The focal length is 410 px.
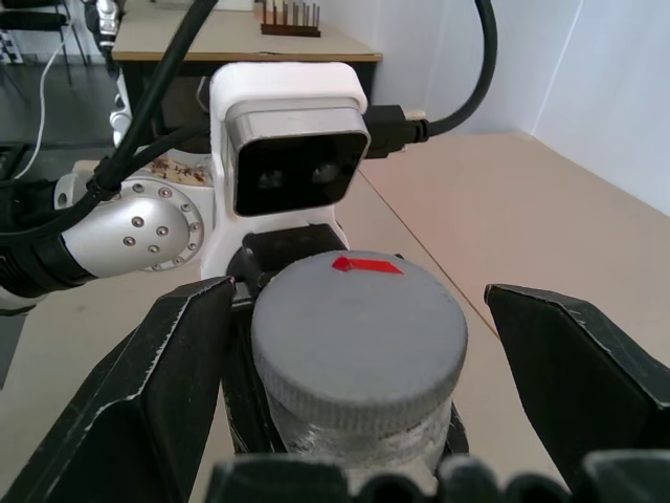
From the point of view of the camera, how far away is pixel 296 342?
0.081 metres

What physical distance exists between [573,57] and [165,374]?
80.6cm

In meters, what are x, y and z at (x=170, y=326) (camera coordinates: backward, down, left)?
(-0.068, 0.012, 0.026)

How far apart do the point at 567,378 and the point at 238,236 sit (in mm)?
115

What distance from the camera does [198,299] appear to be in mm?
77

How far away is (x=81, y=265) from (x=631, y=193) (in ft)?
2.314

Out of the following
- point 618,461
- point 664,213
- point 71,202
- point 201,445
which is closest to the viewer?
point 618,461

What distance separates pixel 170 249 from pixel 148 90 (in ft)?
0.343

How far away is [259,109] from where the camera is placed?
4.41 inches

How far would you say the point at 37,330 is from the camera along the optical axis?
0.342 m

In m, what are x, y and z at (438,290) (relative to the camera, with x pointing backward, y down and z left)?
(-0.094, 0.009, -0.025)

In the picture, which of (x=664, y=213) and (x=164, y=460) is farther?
(x=664, y=213)

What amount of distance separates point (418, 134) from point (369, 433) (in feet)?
0.363

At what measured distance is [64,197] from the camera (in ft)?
0.678

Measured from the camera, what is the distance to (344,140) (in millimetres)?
121

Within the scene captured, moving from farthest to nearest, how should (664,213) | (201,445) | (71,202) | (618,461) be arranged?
(664,213) > (71,202) > (201,445) > (618,461)

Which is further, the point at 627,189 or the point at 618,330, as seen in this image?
the point at 627,189

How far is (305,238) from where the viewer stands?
0.151 metres

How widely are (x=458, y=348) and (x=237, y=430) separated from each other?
0.215ft

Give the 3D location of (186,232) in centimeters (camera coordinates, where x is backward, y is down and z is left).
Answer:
(-21.7, -1.0, 7.5)

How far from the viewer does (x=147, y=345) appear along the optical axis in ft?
0.210

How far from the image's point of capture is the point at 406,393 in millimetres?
74

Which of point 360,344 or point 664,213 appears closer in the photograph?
point 360,344
